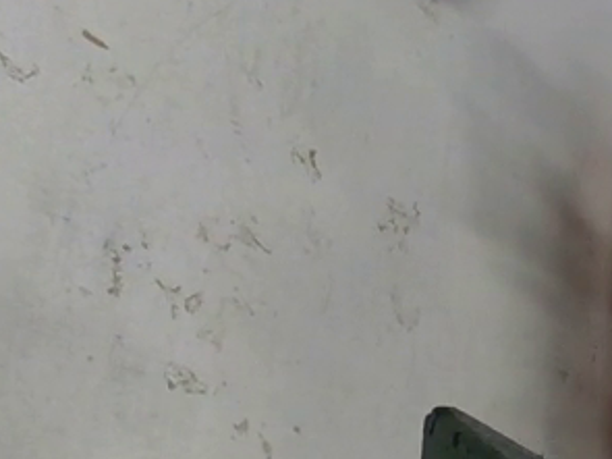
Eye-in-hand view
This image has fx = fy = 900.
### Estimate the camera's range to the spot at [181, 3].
about 39.9cm

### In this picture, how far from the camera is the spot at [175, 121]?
about 38.0cm

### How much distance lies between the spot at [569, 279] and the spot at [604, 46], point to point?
about 20.4cm

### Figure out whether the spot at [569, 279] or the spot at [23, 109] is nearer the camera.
the spot at [23, 109]

